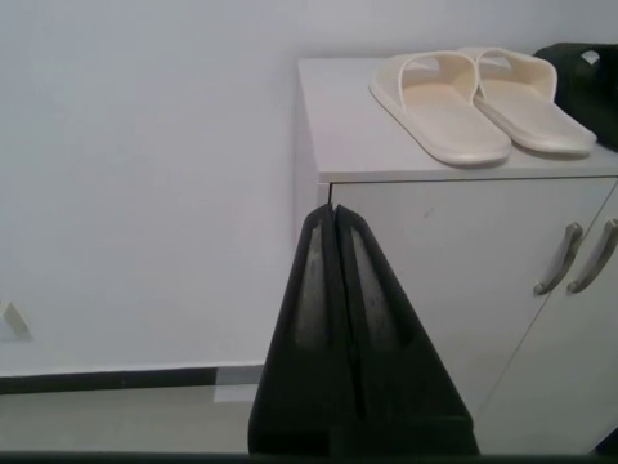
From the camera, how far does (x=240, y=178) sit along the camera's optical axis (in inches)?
24.06

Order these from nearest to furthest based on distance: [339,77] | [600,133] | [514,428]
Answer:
[600,133]
[339,77]
[514,428]

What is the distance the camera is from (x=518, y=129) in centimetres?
34.5

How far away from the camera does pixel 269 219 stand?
0.661 m

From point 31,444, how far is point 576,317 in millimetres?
953

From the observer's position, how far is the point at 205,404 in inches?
34.97

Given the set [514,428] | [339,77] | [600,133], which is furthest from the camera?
[514,428]

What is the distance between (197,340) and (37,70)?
54.0 cm

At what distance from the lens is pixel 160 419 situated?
0.860 metres

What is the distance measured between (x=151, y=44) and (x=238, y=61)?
0.104 meters

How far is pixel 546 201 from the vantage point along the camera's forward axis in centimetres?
35.2

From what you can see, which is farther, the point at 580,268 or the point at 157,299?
the point at 157,299

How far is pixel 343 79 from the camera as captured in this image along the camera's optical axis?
0.455 metres

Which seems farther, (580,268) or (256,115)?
(256,115)

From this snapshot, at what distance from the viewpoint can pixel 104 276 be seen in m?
0.696

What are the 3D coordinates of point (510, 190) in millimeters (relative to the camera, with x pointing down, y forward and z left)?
(-33, 338, -160)

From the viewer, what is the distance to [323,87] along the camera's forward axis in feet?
1.426

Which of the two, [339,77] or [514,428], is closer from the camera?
[339,77]

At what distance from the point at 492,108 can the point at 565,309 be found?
239 mm

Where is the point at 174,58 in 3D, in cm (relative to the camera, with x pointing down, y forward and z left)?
(-21.0, 50.5, 16.5)

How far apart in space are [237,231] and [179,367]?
38.3 centimetres

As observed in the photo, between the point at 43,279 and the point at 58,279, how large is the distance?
0.081 feet

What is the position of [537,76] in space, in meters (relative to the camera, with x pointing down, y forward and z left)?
(-0.149, 0.408, -0.219)
